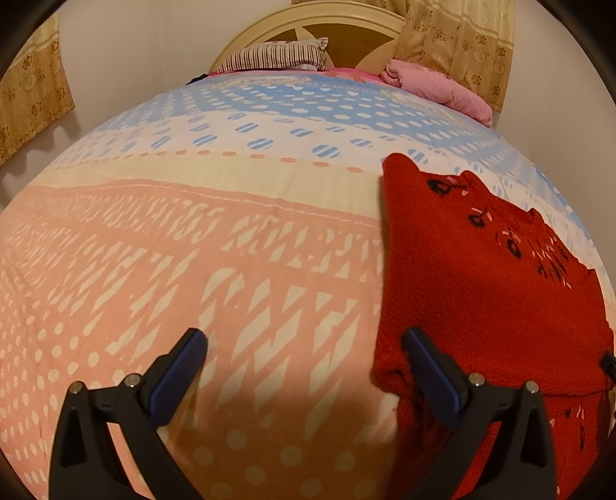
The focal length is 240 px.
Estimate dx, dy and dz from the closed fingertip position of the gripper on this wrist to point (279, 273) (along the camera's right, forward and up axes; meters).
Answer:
(-0.012, 0.004, 0.028)

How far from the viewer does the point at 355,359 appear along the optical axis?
10.4cm

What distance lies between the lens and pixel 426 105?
2.028ft

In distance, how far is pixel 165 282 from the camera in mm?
126

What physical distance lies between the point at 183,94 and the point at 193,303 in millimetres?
818

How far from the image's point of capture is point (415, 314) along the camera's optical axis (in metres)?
0.111

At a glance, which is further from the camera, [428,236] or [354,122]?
[354,122]

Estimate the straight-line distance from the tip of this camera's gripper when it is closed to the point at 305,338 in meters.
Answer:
0.020

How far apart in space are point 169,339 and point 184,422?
44 mm

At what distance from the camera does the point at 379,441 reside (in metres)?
0.078

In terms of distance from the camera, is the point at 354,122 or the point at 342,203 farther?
the point at 354,122

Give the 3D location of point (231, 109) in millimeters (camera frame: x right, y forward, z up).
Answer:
(-127, 352, 280)

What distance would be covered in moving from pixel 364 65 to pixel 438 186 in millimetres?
1469

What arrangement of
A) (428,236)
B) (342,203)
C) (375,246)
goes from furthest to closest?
1. (342,203)
2. (375,246)
3. (428,236)

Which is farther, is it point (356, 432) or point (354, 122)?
point (354, 122)

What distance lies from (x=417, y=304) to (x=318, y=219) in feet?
0.296

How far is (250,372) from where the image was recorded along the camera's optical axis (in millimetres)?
99

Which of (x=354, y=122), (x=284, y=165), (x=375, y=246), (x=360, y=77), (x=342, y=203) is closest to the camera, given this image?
(x=375, y=246)

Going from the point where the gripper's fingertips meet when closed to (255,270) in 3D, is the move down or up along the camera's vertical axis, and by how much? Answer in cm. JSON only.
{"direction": "up", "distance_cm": 3.0}

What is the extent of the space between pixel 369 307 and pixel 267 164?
164 mm

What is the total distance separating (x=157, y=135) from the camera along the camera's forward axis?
11.01 inches

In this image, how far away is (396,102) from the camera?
51.4cm

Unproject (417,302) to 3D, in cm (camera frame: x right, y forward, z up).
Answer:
(6.2, 11.3, -2.1)

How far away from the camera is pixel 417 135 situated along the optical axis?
0.335m

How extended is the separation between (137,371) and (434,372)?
0.139 metres

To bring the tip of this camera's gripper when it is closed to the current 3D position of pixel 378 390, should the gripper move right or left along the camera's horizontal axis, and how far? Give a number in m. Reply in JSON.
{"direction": "right", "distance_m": 0.037}

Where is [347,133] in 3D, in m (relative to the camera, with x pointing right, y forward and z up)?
(0.063, 0.285, 0.177)
